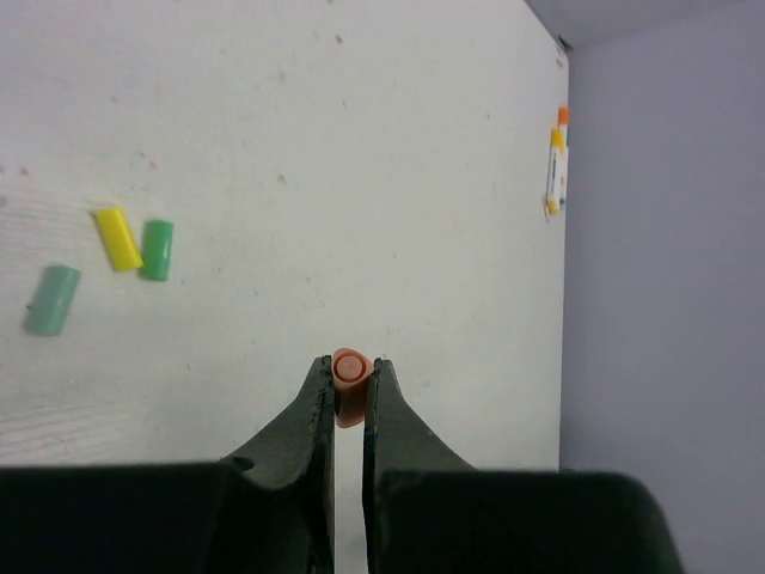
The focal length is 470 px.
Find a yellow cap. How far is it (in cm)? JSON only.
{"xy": [112, 224], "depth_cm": 21.9}
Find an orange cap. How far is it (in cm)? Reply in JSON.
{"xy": [352, 367], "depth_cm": 12.9}
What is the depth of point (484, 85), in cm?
53.1
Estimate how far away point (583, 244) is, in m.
0.78
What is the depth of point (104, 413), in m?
0.22
